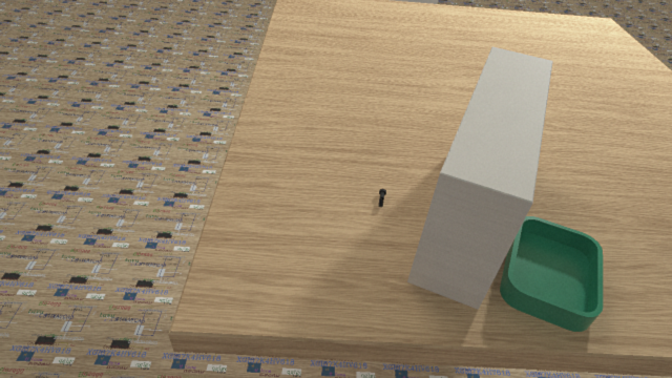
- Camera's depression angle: 42 degrees
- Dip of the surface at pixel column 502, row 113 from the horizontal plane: 0 degrees
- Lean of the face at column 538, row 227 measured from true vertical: 1 degree
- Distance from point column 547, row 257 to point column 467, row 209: 15.6 cm
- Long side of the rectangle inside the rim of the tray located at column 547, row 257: 9.1 cm
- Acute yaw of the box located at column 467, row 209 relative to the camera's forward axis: 20 degrees
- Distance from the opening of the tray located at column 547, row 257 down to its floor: 1.8 cm
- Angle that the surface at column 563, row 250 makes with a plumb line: 89 degrees
